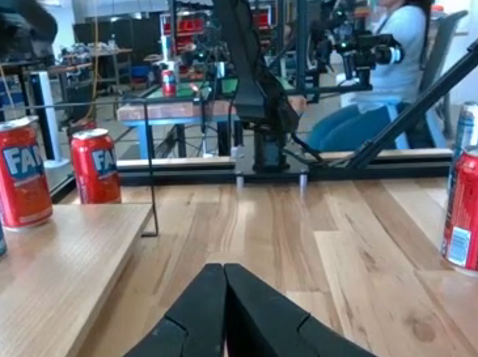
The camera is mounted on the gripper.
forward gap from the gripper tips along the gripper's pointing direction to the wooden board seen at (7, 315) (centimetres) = 19.7
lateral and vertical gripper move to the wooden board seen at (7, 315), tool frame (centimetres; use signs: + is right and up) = [-15.7, -14.3]
